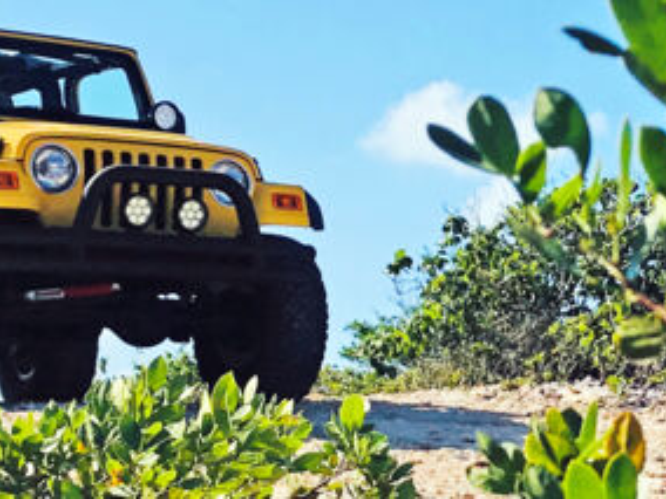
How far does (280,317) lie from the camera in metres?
6.56

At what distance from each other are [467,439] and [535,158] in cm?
472

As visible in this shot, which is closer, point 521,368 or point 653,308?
point 653,308

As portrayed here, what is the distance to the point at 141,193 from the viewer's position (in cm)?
629

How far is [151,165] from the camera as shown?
6334 millimetres

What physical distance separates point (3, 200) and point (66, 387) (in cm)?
269

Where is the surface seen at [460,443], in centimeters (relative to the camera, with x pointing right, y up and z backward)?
(43, -66, -527)

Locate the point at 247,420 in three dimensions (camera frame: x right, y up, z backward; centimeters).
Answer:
(-13, -25, -229)

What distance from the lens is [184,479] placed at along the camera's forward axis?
2271mm

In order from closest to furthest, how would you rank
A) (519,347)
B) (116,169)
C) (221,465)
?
(221,465)
(116,169)
(519,347)

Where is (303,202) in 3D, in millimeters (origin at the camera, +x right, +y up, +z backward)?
(-127, 204, -6769)

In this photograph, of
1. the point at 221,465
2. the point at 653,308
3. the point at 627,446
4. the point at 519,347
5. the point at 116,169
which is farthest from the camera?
the point at 519,347

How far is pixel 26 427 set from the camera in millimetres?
2334

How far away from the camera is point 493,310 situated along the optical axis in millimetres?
8288

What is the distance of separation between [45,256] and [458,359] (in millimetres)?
3012

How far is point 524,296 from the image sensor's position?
8.28 m

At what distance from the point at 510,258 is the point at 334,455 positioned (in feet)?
19.4

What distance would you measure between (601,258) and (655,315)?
5cm

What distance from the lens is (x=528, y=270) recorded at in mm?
8100

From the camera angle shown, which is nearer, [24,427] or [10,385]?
[24,427]

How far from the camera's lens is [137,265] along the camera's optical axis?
241 inches

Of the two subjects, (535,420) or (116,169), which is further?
(116,169)

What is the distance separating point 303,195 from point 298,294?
47 centimetres
